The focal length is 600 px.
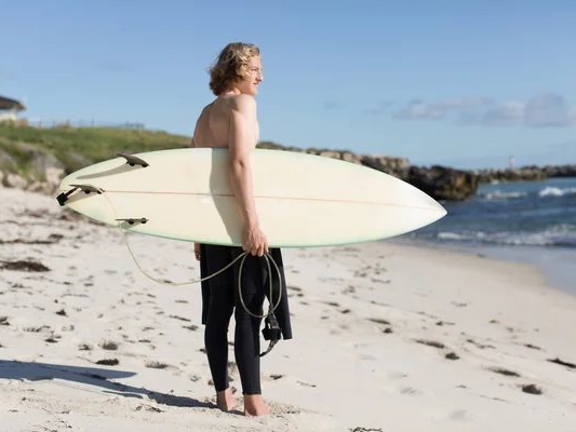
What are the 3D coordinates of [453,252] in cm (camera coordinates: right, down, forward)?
(320, 70, 1157)

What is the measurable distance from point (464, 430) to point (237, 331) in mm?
1077

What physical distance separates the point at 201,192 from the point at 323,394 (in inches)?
45.7

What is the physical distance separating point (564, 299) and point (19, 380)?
5.95 meters

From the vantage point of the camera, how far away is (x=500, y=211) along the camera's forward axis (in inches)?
1046

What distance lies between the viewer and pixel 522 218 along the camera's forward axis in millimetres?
21355

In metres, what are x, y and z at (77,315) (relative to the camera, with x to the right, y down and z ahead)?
(-1.42, 0.67, 4.06)

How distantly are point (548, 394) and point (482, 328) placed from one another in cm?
191

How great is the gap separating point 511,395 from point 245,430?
1.69 meters

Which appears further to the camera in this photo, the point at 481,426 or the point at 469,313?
the point at 469,313

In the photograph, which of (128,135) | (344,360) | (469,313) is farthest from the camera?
(128,135)

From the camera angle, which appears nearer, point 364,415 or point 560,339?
point 364,415

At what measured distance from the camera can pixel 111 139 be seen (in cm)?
3398

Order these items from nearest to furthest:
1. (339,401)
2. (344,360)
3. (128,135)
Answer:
(339,401), (344,360), (128,135)

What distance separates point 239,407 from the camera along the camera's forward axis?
265 centimetres

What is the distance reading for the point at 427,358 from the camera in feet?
12.5

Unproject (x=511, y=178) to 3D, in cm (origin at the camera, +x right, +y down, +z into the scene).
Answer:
(2972, -495, 7940)

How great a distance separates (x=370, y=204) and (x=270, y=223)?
0.64m

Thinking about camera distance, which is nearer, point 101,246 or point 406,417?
point 406,417

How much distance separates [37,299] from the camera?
4.40m

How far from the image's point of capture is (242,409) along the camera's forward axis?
2.63 meters

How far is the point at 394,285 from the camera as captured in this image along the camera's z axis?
7339 mm

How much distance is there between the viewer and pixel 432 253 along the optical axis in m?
11.3
